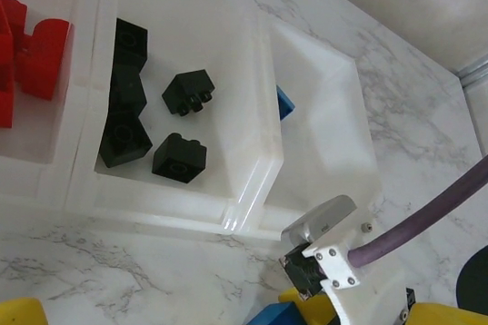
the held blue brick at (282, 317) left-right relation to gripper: right
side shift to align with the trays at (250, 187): right by 1.6cm
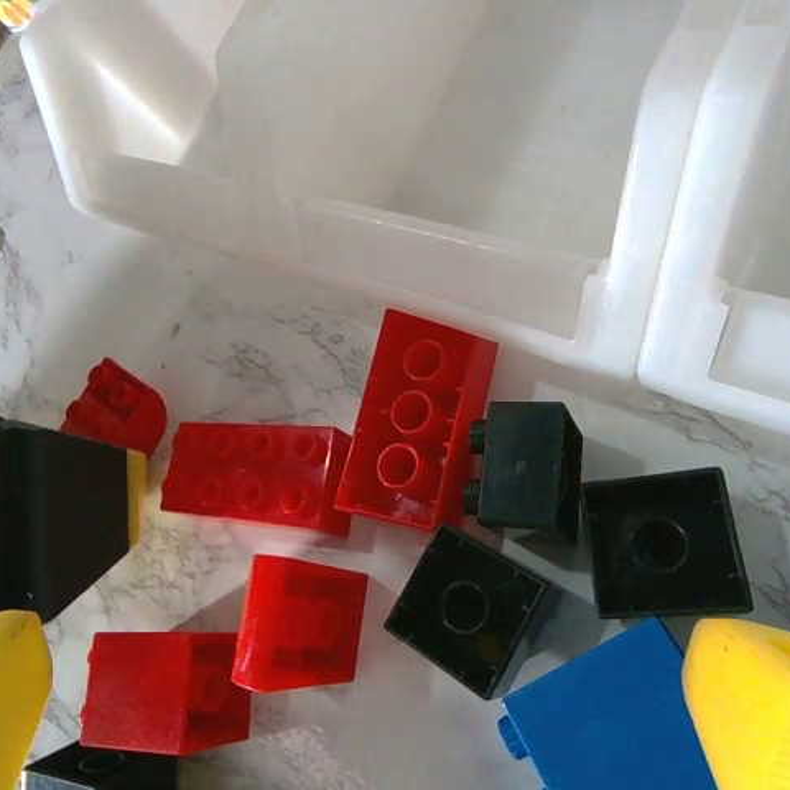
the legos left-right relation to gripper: right
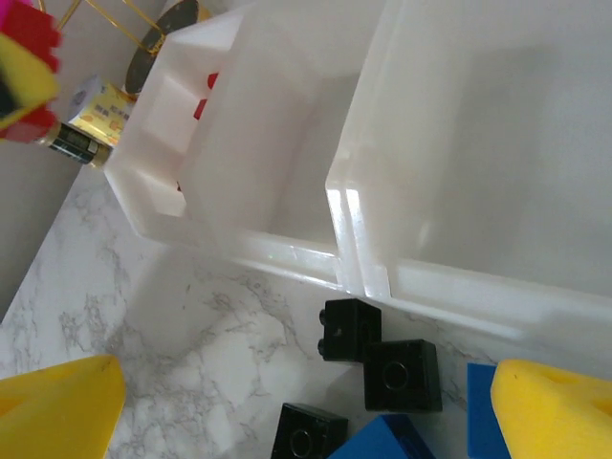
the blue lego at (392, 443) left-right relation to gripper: right
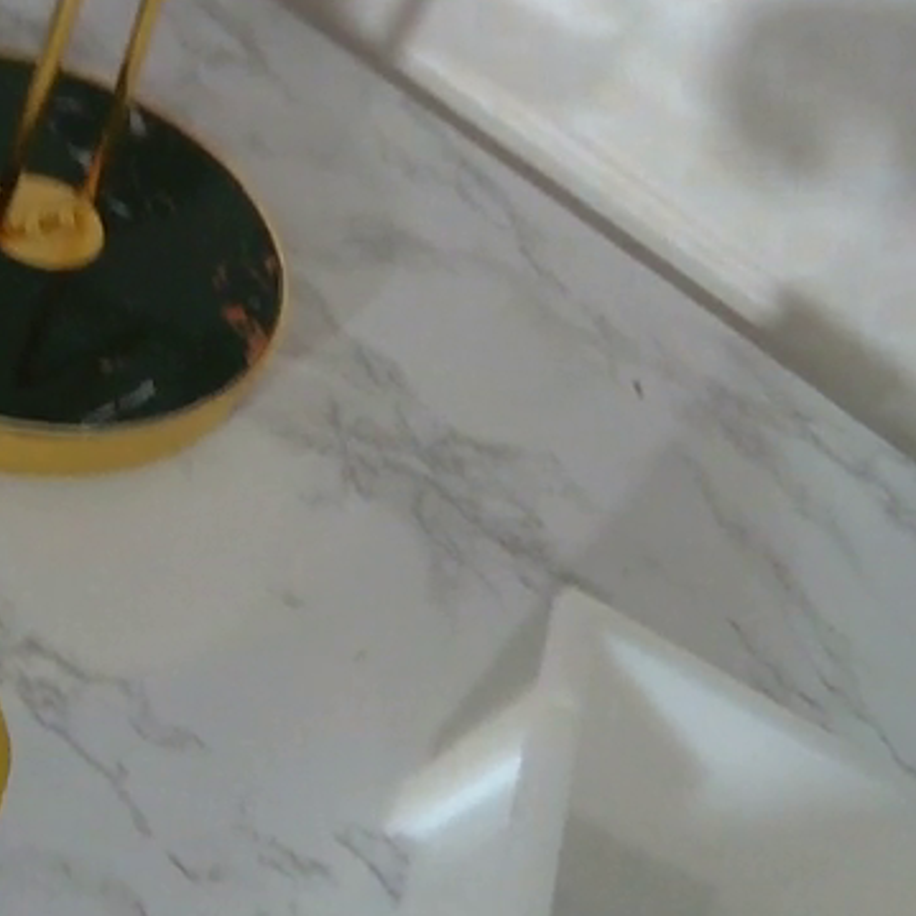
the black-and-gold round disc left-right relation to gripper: left
